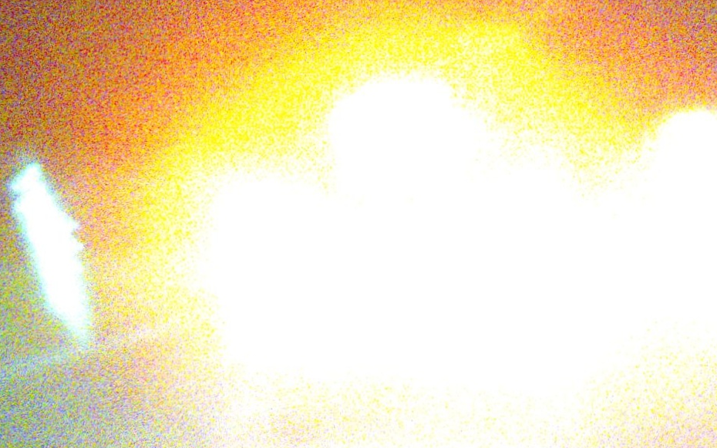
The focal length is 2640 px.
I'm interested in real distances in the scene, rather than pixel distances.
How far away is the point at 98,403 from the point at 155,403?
343 mm

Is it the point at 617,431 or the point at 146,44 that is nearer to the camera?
the point at 617,431

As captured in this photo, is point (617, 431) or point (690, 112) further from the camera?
point (690, 112)

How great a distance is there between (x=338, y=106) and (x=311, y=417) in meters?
1.41

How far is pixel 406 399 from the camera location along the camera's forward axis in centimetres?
1168

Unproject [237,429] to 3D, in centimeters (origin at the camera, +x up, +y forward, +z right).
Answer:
(-92, 1200, -54)

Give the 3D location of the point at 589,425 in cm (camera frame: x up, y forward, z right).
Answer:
(-93, 1222, 107)

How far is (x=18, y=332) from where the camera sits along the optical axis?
1739 cm

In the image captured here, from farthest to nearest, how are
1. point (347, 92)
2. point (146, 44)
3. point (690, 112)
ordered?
point (146, 44) > point (690, 112) > point (347, 92)

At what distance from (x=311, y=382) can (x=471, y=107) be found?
56.7 inches

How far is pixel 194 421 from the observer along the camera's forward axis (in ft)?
39.8

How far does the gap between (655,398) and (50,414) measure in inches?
122

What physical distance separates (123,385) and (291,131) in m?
2.80

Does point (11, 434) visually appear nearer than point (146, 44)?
Yes

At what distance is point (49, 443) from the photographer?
481 inches

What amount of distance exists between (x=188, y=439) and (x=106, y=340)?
18.8 feet

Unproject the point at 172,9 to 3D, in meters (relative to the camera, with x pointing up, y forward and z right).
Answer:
(6.02, 74.93, -5.26)

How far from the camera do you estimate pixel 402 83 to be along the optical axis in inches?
469

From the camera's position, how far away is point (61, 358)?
1588 cm

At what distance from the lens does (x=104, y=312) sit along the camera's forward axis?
19.0m

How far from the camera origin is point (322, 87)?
38.8ft

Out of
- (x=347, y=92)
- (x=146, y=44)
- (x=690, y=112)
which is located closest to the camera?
(x=347, y=92)

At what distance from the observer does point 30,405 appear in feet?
44.2
